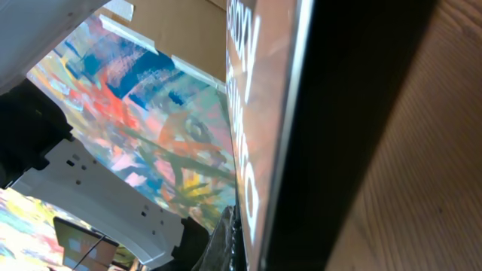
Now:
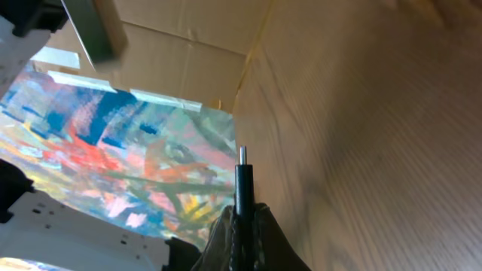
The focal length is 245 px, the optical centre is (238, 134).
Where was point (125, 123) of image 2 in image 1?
[156, 86]
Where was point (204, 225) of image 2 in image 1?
[197, 204]
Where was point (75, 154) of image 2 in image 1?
[99, 102]
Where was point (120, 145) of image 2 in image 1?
[144, 106]
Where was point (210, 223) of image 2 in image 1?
[204, 205]
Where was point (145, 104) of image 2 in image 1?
[181, 73]
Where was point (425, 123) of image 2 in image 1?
out of view
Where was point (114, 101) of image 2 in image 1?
[152, 62]
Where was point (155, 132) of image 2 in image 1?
[181, 104]
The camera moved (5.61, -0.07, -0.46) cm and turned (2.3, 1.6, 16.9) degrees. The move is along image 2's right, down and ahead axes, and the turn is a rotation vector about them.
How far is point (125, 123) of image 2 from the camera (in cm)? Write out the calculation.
Same point in image 1: (156, 86)
Lens distortion: small
Corrected for the turn = (156, 86) rotated by (-2.3, -1.6, -16.9) degrees = (140, 123)
Disparity in x = 140 - 125 = 15 px
Pixels from centre = 140 - 238 = -98 px
Depth = (focal length * move right - pixels from centre * move ahead) / disparity = (245 * 5.61 - (-98) * (-0.46)) / 15 = (1374.45 - 45.08) / 15 = 1329.37 / 15 = 88.6 cm
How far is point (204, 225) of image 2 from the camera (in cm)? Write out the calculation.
Same point in image 1: (197, 204)
Lens distortion: small
Corrected for the turn = (197, 204) rotated by (-2.3, -1.6, -16.9) degrees = (213, 225)
Disparity in x = 213 - 204 = 9 px, too small to triangulate
Estimated depth ~ 135.8 cm
